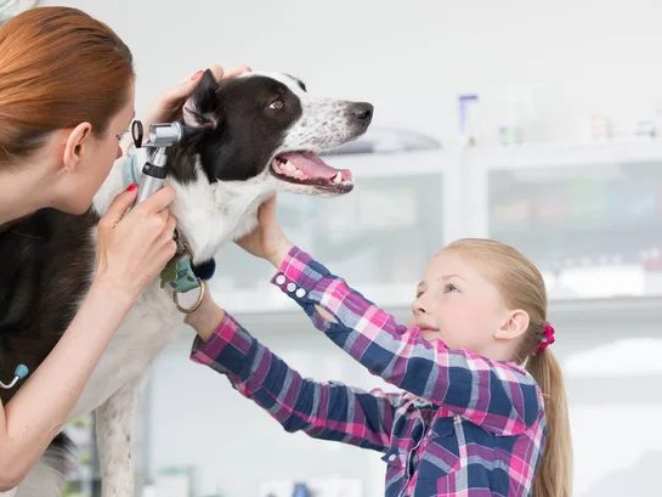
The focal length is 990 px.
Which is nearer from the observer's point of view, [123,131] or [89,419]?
[123,131]

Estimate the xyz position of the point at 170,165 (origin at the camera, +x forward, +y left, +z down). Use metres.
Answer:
(1.49, 0.24, -0.12)

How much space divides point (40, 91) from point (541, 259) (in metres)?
2.07

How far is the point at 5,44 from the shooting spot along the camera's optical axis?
3.97 ft

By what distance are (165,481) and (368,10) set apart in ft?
5.77

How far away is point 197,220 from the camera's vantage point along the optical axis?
1.52 m

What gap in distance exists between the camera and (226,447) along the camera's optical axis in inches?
136

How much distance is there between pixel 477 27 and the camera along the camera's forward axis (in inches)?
131

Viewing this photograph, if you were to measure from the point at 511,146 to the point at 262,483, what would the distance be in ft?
4.61

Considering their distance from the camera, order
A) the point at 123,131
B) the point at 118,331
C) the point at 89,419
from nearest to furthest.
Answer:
1. the point at 123,131
2. the point at 118,331
3. the point at 89,419

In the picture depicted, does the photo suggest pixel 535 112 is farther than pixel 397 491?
Yes

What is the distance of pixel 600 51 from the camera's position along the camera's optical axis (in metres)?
3.24

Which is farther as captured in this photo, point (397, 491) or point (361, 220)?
point (361, 220)

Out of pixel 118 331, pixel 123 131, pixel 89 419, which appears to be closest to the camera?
pixel 123 131

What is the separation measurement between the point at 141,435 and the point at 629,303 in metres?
1.71

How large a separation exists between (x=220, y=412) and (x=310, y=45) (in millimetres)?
1322

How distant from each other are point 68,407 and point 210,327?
35 cm

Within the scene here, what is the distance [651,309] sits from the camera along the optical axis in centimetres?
300

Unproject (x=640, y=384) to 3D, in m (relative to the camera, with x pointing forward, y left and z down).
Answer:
(3.17, -0.99, 0.44)

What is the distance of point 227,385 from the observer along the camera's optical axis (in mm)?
3481

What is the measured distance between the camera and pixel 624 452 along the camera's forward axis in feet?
10.4

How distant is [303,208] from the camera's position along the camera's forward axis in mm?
3207

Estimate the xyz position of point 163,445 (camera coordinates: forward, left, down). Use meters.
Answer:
(3.49, 0.59, 0.69)
